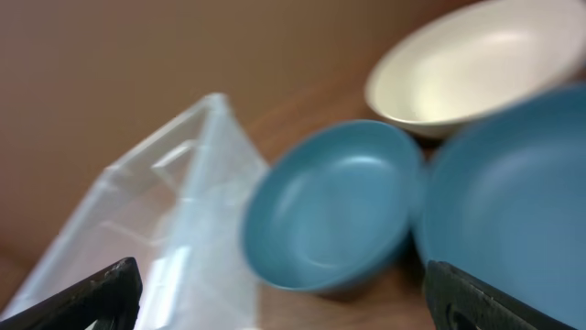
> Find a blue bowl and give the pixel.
[513, 211]
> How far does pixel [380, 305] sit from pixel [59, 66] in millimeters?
About 690 millimeters
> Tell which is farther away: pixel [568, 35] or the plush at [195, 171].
Not in the image
